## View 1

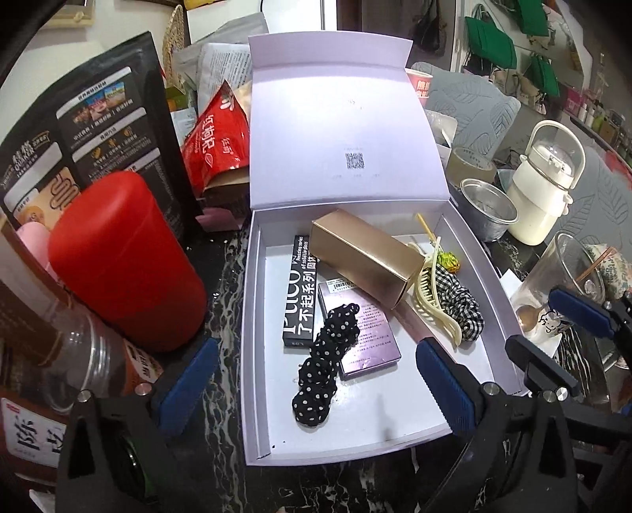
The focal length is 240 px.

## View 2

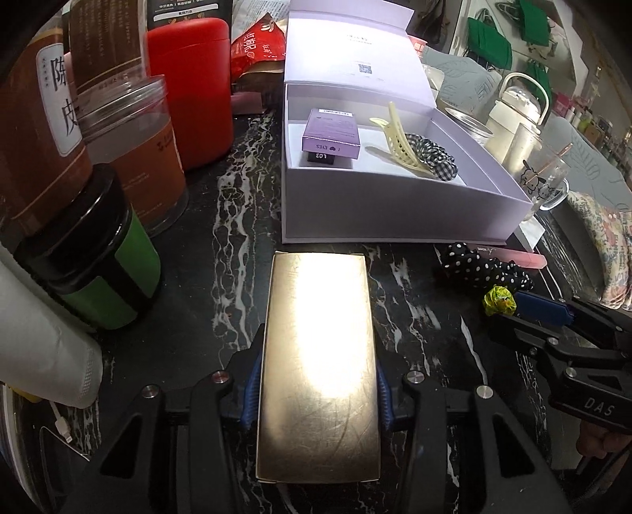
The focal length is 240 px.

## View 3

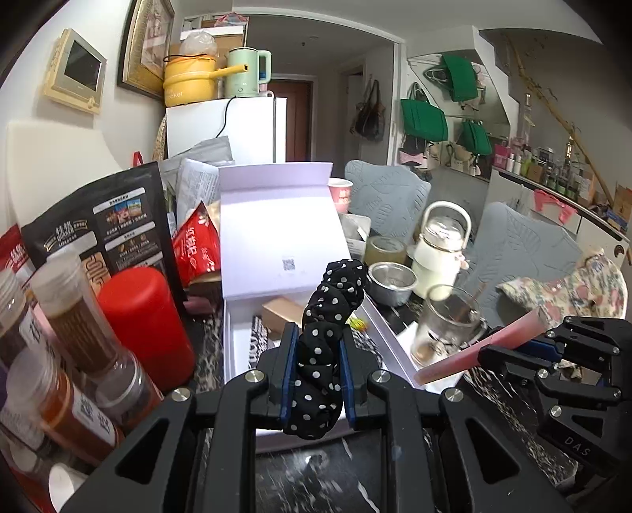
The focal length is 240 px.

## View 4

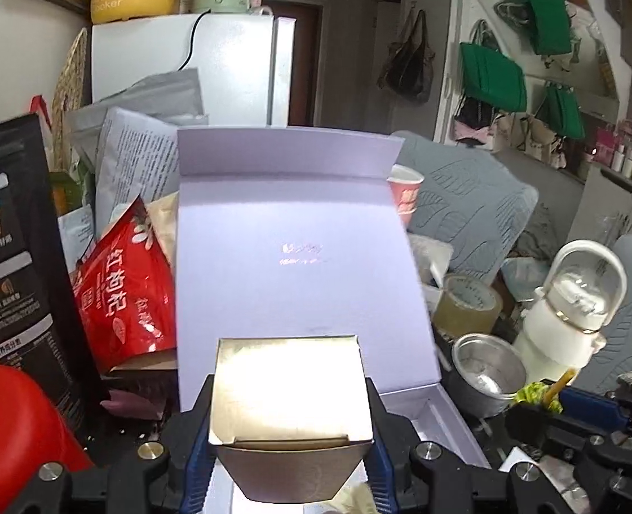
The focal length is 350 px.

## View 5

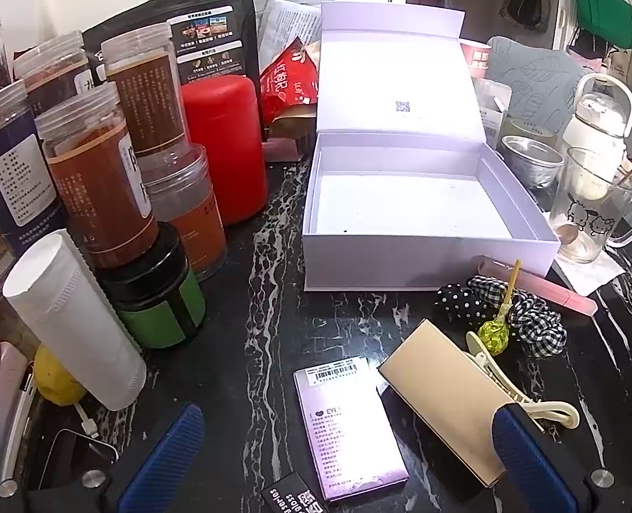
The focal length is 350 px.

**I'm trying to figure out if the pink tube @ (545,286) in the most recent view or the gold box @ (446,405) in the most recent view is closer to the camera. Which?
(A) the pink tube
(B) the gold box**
B

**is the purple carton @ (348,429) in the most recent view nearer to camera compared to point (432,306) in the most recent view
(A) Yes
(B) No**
A

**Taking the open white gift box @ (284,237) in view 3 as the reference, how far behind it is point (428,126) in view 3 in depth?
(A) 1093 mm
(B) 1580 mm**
A

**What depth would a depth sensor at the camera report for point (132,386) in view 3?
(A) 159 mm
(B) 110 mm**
A

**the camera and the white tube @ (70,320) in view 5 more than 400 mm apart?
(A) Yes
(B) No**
B

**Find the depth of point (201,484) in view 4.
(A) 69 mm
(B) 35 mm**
A

